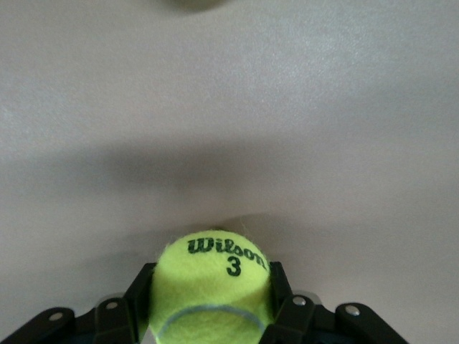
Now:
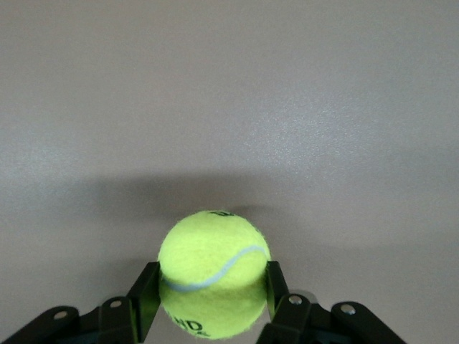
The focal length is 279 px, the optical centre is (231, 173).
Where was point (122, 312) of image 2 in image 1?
on the gripper
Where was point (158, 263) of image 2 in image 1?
on the gripper
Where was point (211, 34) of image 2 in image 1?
out of view
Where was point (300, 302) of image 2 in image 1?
on the gripper
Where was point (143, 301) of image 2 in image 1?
on the gripper
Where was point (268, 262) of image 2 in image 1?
on the gripper
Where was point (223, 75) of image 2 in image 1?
out of view
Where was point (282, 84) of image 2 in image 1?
out of view
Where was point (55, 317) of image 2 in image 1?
on the gripper
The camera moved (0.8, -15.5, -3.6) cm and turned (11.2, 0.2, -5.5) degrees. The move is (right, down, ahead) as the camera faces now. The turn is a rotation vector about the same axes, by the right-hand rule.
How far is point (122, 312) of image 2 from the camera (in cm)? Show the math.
Match in image 1: it moves with the camera, so can't triangulate
Estimated depth ≈ 10.6 cm
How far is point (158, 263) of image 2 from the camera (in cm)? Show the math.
Match in image 1: it moves with the camera, so can't triangulate
Estimated depth ≈ 15.4 cm
